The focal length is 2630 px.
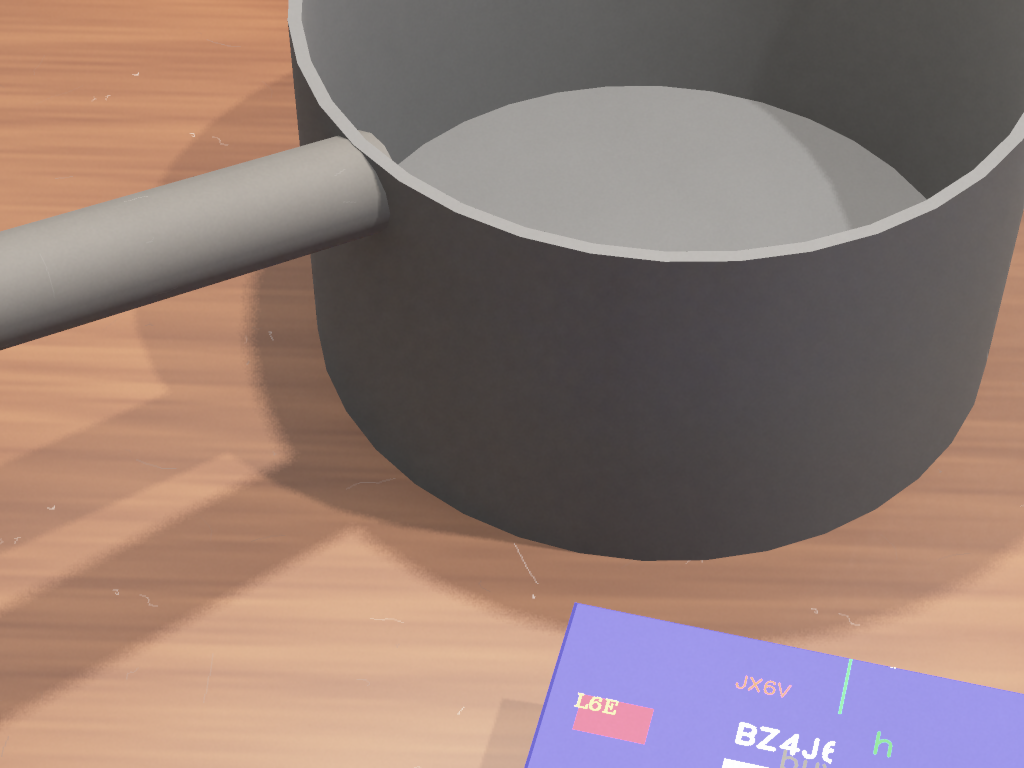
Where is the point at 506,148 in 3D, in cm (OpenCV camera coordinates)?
(-0.1, -6.1, 68.2)

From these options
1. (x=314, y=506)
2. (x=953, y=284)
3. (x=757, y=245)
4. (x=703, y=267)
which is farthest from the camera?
(x=757, y=245)

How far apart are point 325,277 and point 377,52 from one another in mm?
74

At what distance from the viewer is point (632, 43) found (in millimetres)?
690

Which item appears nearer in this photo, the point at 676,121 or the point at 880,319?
the point at 880,319

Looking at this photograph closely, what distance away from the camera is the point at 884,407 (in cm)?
57.4

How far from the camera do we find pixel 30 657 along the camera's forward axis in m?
0.57

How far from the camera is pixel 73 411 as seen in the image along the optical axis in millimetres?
621

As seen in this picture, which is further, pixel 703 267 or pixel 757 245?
pixel 757 245

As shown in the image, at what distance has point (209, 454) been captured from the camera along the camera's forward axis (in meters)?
0.61

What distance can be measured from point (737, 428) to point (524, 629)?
66 mm

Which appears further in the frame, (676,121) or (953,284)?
(676,121)

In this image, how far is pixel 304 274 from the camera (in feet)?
2.15

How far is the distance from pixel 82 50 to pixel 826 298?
10.40 inches

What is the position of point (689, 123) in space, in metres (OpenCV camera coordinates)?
(0.047, -0.068, 0.689)

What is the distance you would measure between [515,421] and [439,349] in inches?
0.89

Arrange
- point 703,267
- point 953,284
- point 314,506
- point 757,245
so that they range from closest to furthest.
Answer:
point 703,267 < point 953,284 < point 314,506 < point 757,245

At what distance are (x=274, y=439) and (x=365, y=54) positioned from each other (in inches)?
3.88

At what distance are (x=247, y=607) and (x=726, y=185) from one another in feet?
0.58

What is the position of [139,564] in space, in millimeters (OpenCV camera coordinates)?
(-83, 40, 588)

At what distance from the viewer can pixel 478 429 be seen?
0.57 meters

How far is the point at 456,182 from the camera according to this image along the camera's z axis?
67.2cm

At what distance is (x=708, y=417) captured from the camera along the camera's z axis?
55.5 centimetres
